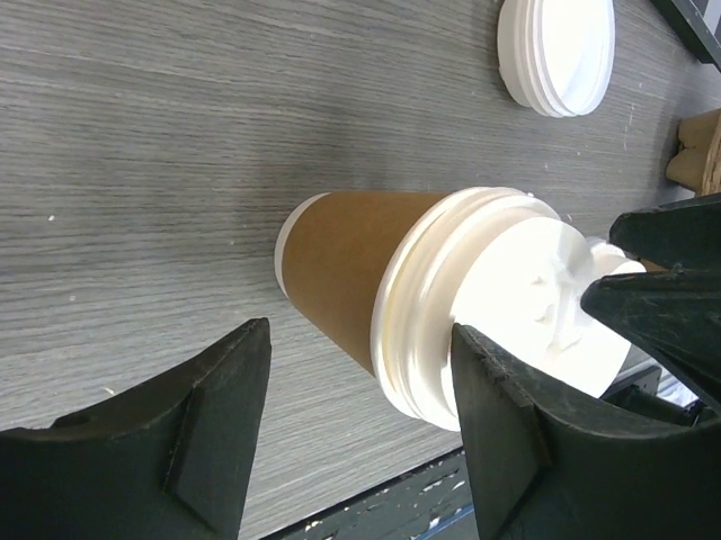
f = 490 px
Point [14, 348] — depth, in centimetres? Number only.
17.1
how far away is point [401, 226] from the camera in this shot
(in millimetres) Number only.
161
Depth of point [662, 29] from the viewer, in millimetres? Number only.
409
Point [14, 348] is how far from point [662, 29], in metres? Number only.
0.506
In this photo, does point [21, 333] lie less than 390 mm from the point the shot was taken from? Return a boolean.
True
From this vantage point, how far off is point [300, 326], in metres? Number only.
0.248
